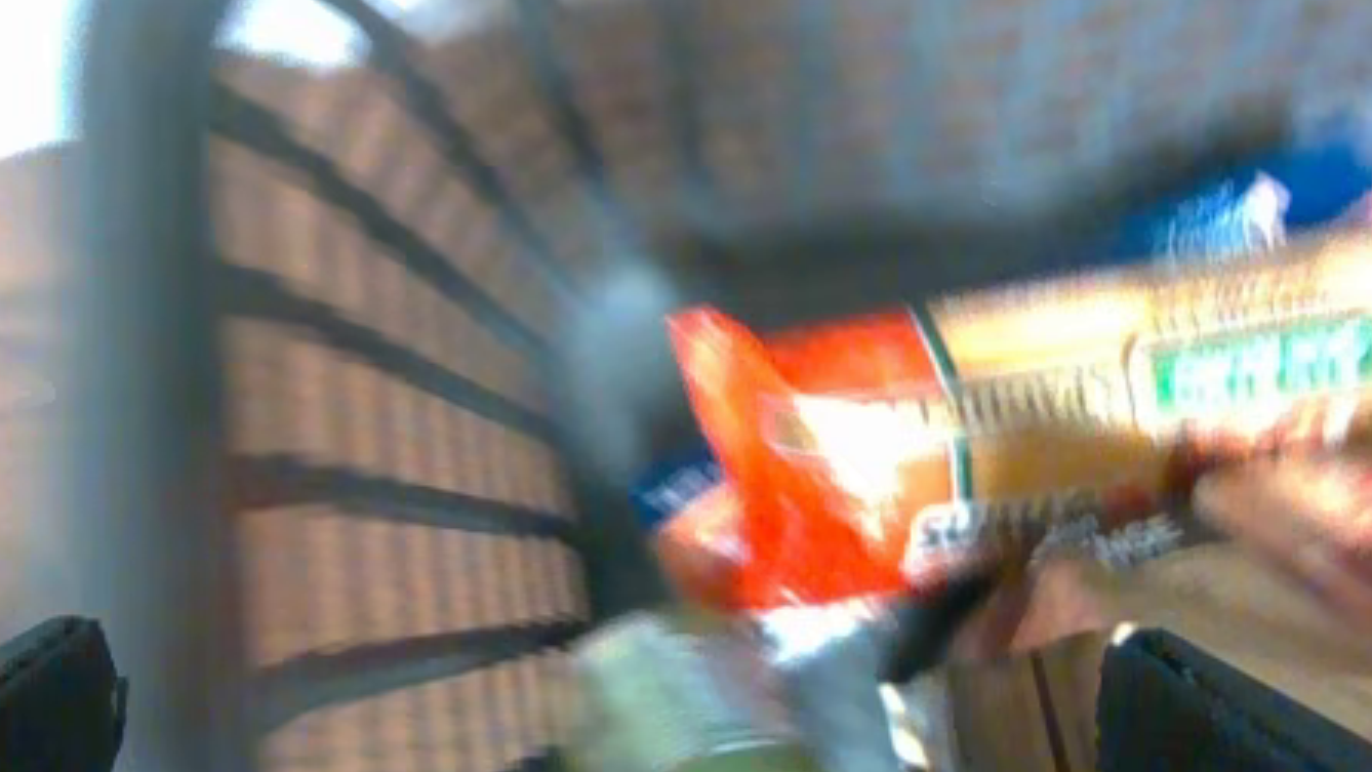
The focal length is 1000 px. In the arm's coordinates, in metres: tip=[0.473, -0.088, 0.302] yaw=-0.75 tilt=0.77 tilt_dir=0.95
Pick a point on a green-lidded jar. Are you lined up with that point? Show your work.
Green-lidded jar: at (696, 770)
Where the gripper would land if it went straight down: (685, 654)
Offset right in the picture ~ 0.004 m
Offset up in the picture ~ -0.026 m
Picture right, in the arm's axes = (cos(yaw), sin(yaw)) = (cos(-0.75), sin(-0.75)) = (0.732, -0.682)
Picture up, in the arm's axes = (-sin(yaw), cos(yaw)) = (0.682, 0.732)
Move = offset right * picture right + offset up * picture up = 0.004 * (0.732, -0.682) + (-0.026) * (0.682, 0.732) = (-0.015, -0.022) m
Target = tip + move = (0.473, -0.088) + (-0.015, -0.022) = (0.458, -0.110) m
Distance to move = sqrt((-0.015)**2 + (-0.022)**2) = 0.027 m
Lined up (within 0.02 m)? 0.027 >= 0.02, so no
